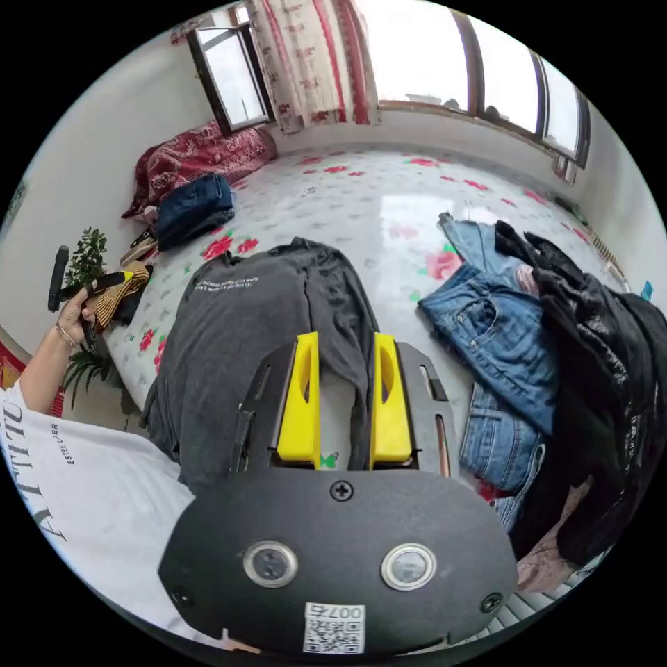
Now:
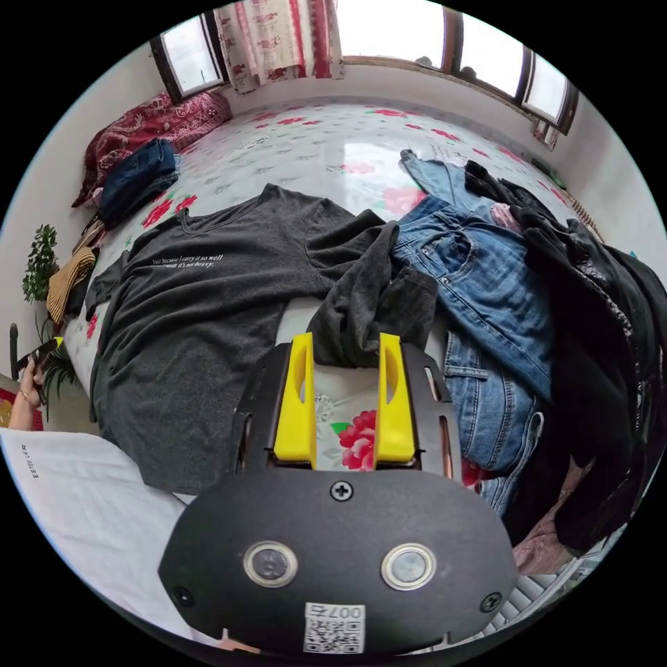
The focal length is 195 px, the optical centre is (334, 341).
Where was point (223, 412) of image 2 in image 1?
hidden
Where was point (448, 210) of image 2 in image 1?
[479, 278]
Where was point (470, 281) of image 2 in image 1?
[494, 342]
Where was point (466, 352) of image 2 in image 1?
[487, 398]
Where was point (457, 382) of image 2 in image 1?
[478, 421]
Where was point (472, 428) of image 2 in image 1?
[488, 455]
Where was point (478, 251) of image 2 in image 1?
[502, 317]
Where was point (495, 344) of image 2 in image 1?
[508, 393]
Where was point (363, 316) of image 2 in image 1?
hidden
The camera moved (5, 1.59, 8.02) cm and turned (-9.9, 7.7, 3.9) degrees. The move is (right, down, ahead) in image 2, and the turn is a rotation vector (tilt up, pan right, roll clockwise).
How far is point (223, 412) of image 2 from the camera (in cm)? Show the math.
Match in image 1: hidden, so can't triangulate
Depth by eye ≈ 20.5 cm
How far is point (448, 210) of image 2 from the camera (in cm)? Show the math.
Match in image 1: (479, 278)
Lens distortion: too large to triangulate
Depth by eye ≈ 26.0 cm
